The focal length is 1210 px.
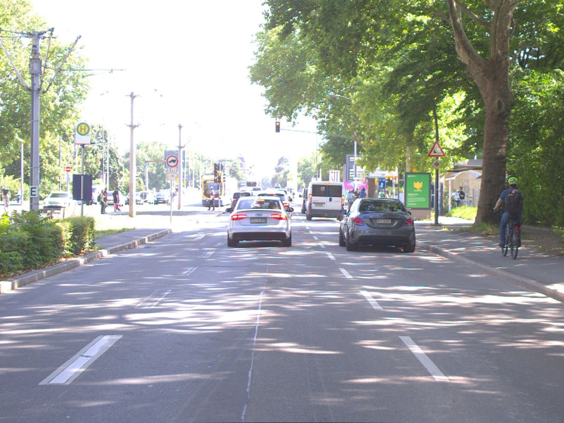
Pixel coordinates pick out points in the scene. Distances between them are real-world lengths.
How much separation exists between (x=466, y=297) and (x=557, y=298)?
1586mm

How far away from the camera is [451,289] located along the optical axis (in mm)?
20124

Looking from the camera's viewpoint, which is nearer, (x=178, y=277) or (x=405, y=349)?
(x=405, y=349)

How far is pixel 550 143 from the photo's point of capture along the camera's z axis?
4247 centimetres

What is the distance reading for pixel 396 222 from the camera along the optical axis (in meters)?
31.0

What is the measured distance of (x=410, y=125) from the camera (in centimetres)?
5461

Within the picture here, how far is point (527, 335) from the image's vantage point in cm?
1356

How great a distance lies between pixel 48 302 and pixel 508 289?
7957 millimetres

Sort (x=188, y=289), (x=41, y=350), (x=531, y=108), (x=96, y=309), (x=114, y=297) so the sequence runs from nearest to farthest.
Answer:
(x=41, y=350) < (x=96, y=309) < (x=114, y=297) < (x=188, y=289) < (x=531, y=108)

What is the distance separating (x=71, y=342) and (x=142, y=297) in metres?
5.32

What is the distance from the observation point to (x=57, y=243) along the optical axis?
2455cm

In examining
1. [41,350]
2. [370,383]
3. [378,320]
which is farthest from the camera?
[378,320]

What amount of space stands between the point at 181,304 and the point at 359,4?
26.8 m

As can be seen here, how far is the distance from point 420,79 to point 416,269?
2720 cm

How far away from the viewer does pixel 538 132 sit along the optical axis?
44654mm

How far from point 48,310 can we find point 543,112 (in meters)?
30.9

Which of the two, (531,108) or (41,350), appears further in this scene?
(531,108)

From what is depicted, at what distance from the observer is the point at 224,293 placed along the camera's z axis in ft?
60.3

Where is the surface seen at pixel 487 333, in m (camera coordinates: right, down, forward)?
(2.33, 1.38, 13.70)

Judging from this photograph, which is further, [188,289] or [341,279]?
[341,279]

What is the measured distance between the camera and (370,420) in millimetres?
8205

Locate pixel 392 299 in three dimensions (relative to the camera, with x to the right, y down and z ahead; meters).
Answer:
(1.62, 1.29, 17.76)

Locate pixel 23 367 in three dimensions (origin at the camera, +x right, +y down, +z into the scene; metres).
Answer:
(-2.27, 1.36, 10.62)
